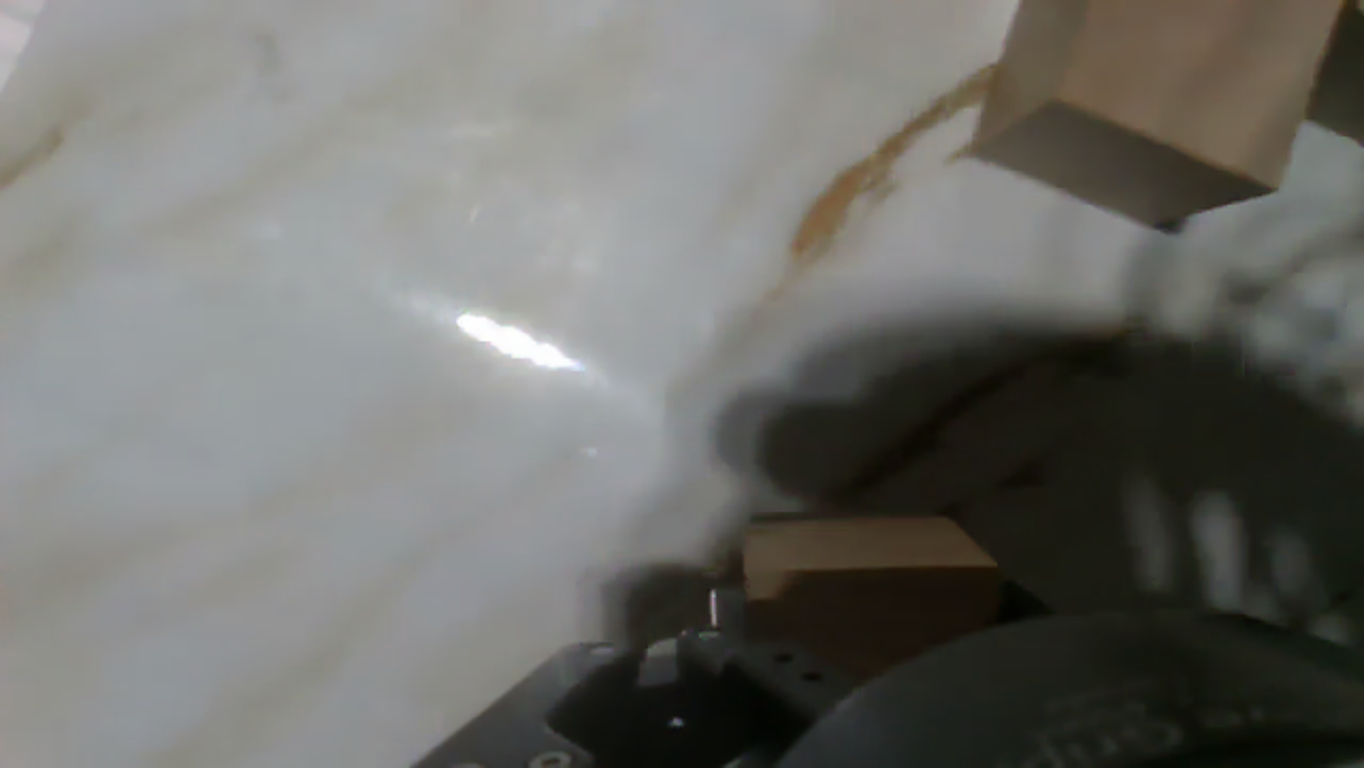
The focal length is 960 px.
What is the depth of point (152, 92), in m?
0.260
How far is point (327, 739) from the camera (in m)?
0.280
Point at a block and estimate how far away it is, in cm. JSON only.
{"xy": [1143, 109], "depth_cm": 20.9}
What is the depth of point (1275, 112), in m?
0.209
